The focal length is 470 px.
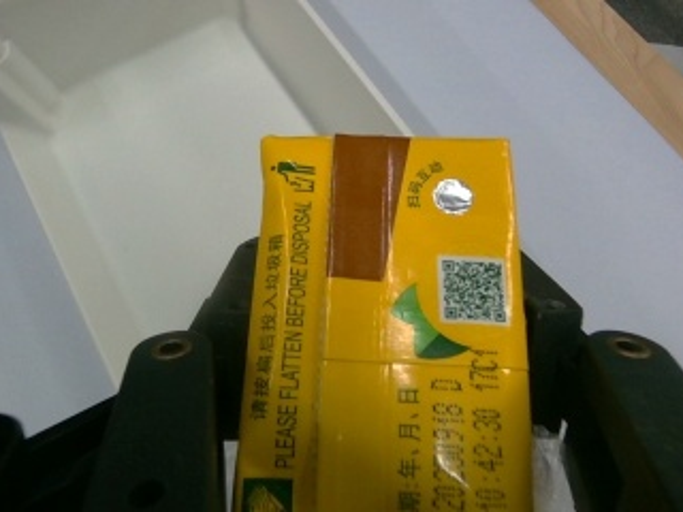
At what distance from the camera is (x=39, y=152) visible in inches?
12.89

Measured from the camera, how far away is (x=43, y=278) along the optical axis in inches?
12.21

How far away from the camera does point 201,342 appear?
0.236 feet

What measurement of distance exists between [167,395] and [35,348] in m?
0.294

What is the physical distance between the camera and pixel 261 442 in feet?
0.231

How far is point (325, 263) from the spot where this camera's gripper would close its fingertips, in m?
0.037

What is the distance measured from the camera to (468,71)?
357 millimetres

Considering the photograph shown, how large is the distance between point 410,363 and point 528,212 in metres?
0.275

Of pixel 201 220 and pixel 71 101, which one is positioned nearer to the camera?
pixel 201 220

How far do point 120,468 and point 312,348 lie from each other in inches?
1.24

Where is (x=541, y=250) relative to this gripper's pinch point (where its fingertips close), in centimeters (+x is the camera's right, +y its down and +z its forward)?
(12.3, -1.0, 19.4)

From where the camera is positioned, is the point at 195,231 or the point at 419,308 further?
the point at 195,231

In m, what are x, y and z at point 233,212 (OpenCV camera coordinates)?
(-0.074, -0.030, 0.320)

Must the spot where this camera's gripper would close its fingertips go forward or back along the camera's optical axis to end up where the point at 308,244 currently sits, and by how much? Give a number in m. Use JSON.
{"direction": "back", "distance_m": 0.034}

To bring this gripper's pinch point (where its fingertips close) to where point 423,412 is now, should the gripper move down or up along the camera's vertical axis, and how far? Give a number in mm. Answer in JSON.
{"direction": "down", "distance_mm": 17}

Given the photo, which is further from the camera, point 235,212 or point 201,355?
point 235,212

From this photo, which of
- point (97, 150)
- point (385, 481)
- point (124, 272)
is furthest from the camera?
point (97, 150)

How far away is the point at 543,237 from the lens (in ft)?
1.016

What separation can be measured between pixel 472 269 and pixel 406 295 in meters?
0.012

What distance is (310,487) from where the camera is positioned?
68 mm

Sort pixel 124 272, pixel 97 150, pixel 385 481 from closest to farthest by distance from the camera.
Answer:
pixel 385 481 < pixel 124 272 < pixel 97 150

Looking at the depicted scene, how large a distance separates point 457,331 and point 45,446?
0.199ft

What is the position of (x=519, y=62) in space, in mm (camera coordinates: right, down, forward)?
(139, -151, 359)

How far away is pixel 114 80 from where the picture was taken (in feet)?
1.169

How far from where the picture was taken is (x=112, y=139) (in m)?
0.341

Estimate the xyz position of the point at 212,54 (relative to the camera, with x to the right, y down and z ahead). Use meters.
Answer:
(-0.101, -0.158, 0.364)

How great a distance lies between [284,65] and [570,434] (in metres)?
0.334
